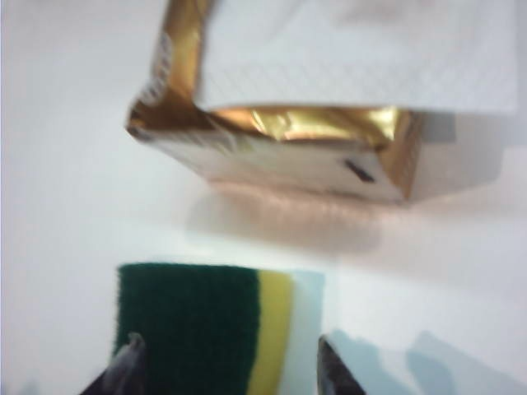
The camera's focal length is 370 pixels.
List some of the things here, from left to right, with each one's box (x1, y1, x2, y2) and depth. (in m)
green and yellow sponge: [115, 263, 292, 395]; 0.137 m
white paper napkin: [195, 0, 516, 112]; 0.097 m

